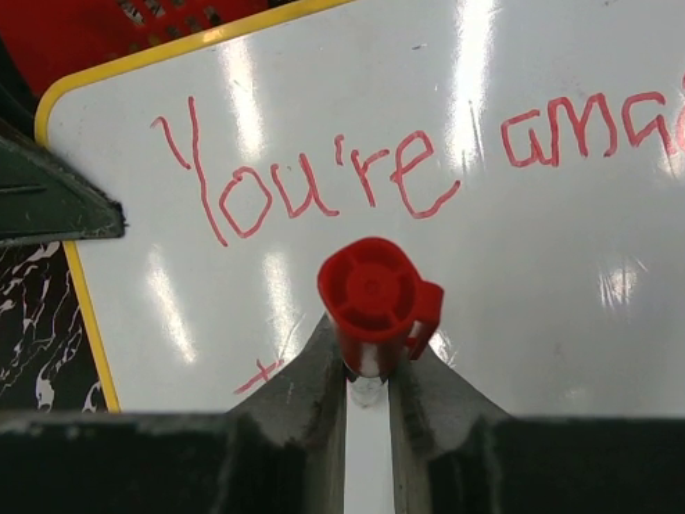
Input: Identify whichever of point <560, 334> and point <257, 0> lies farther from the camera.
A) point <560, 334> B) point <257, 0>
Output: B)
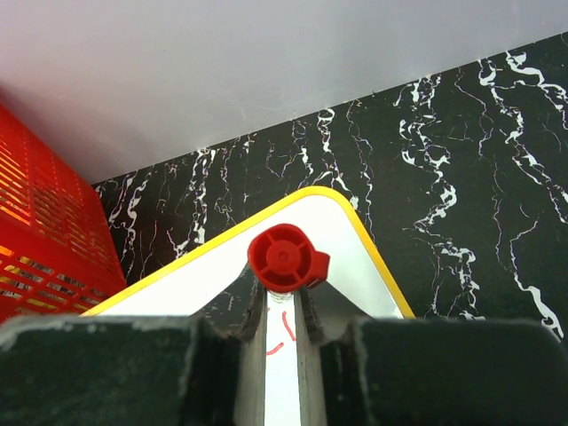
Input: Identify whichever of point <216, 187> and point <375, 181> lies farther from the camera.
A) point <375, 181> B) point <216, 187>
Output: B)
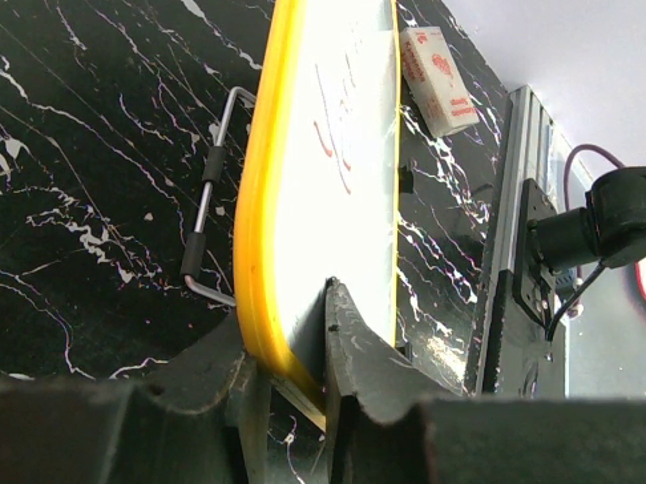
Input: Identify whichever of point <589, 247> and point <21, 60> lies farther from the camera.
A) point <21, 60> B) point <589, 247>
Output: B)
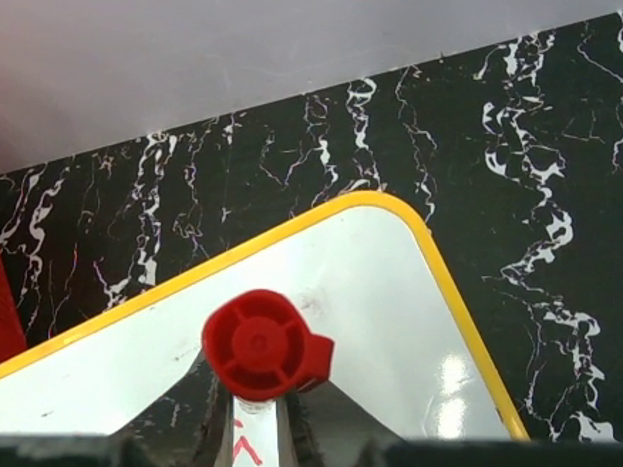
Input: Identify whichever of point <460, 229> and point <286, 9> lies farther from the camera.
A) point <460, 229> B) point <286, 9>
Output: B)
